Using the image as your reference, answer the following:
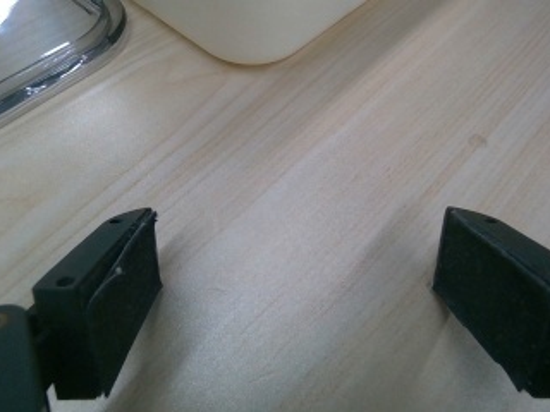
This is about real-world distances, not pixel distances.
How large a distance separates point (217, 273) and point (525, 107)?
0.13 m

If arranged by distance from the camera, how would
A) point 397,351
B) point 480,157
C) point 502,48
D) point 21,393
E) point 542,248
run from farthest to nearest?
point 502,48 → point 480,157 → point 397,351 → point 542,248 → point 21,393

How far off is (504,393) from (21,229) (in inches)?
5.49

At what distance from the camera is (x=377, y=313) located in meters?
0.10

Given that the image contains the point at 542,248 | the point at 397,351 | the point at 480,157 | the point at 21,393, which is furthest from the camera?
the point at 480,157

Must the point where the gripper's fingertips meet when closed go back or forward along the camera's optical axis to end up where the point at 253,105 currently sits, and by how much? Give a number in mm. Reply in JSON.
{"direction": "forward", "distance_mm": 23}

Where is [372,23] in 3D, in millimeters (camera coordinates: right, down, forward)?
(42, -79, 161)

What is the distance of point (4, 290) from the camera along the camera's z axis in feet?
0.33

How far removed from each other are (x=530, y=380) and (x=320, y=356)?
45 millimetres

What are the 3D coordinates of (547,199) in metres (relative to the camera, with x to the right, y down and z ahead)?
(0.086, -0.002, 0.121)

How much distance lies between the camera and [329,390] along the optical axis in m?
0.09

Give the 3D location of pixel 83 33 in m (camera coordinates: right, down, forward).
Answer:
(-0.079, -0.071, 0.150)

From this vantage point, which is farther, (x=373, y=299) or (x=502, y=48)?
(x=502, y=48)

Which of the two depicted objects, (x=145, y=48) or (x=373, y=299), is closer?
(x=373, y=299)

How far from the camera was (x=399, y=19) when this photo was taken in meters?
0.16

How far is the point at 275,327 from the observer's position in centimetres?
9.9

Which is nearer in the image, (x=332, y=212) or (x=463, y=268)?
(x=463, y=268)

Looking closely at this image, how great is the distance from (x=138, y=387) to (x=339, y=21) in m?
0.15

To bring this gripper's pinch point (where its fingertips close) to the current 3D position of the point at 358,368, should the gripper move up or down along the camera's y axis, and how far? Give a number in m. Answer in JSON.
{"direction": "down", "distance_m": 0.034}

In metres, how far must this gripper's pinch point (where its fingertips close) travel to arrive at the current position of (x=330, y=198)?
0.02

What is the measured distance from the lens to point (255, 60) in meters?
0.14

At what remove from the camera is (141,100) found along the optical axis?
0.14 meters

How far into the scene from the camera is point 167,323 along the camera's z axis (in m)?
0.10

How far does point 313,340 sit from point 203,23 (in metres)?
0.12

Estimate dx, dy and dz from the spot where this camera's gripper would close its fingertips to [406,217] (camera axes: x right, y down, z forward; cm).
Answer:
(3.5, -0.4, 0.3)

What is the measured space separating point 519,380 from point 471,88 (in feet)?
0.37

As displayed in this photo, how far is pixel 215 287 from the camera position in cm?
10.4
